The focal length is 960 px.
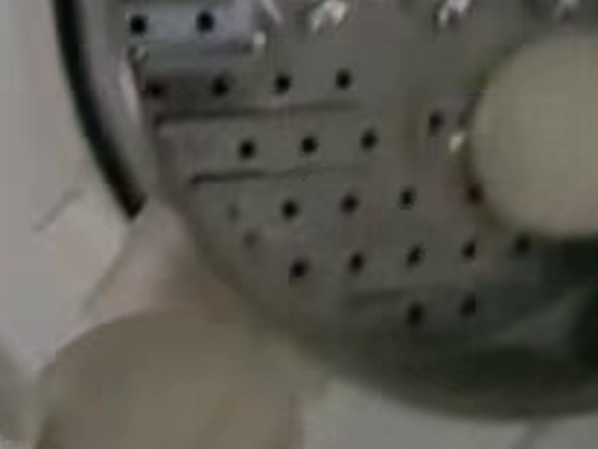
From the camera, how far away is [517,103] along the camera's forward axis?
36.9cm

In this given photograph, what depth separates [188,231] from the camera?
290 mm

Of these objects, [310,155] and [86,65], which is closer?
[86,65]

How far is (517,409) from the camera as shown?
1.070 ft

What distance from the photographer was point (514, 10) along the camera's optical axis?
1.289 feet

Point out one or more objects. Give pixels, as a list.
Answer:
- held baozi [161,435]

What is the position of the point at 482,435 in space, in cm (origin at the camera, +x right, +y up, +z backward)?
(10.4, -12.5, -58.8)

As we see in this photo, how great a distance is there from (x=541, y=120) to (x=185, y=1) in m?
0.13

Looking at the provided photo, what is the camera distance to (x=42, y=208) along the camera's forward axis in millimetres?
467

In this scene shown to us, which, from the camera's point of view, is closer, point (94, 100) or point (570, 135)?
point (94, 100)

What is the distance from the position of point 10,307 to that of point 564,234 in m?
0.26

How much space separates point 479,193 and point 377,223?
45 millimetres

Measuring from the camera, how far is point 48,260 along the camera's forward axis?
0.47m

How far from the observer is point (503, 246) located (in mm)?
405

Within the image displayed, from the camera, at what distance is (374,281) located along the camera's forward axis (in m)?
0.38

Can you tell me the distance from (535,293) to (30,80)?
25.1cm

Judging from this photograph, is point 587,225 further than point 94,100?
Yes

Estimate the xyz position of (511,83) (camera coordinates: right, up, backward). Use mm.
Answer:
(75, 51, -372)
